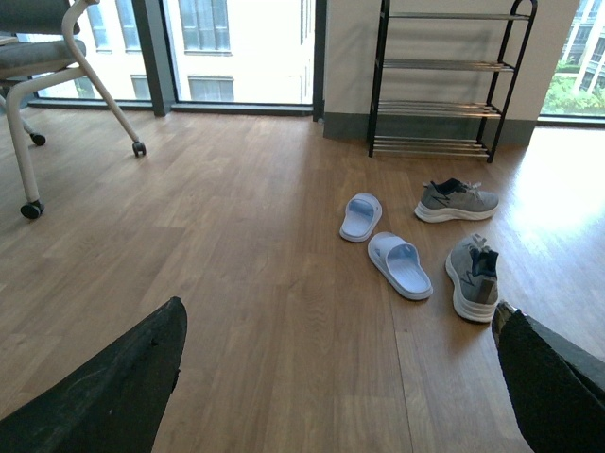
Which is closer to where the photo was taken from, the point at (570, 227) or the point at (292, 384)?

The point at (292, 384).

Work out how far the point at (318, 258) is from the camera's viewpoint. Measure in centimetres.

Approximately 96.3 centimeters.

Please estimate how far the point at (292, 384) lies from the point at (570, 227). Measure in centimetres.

Approximately 92.9 centimeters.

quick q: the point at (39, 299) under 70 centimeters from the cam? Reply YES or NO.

NO.

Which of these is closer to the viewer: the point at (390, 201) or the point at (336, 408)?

The point at (336, 408).

